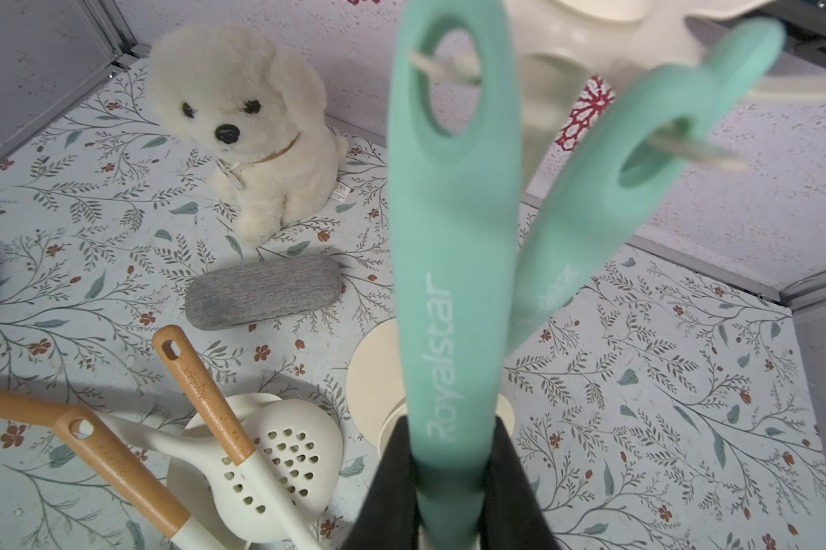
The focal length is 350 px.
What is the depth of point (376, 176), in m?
0.54
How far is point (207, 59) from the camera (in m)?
0.30
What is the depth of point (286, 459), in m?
0.32
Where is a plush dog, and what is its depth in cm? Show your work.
Location: (237, 95)
Opposite edges: (203, 148), (316, 73)
Span in pixels = √((316 − 203)² + (148 − 73)²) = 136 px
Real span ≈ 12.5 cm
Depth = focal length × real span / span in pixels = 350 × 12.5 / 136 = 32.2 cm
